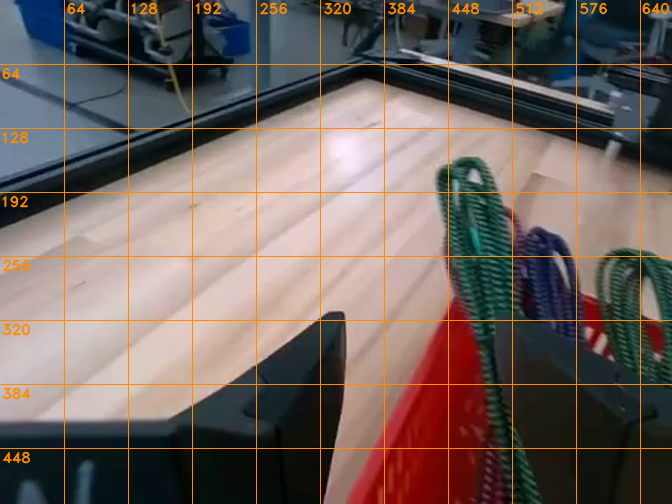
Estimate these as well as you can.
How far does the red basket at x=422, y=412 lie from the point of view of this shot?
about 15.0 cm
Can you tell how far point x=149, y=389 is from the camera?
about 20.5 cm
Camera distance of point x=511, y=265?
about 14.9 cm
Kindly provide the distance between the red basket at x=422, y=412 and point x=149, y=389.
about 12.3 cm
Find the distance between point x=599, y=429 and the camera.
about 6.1 cm
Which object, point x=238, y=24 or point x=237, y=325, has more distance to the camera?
point x=238, y=24
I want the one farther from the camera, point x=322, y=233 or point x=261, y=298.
point x=322, y=233
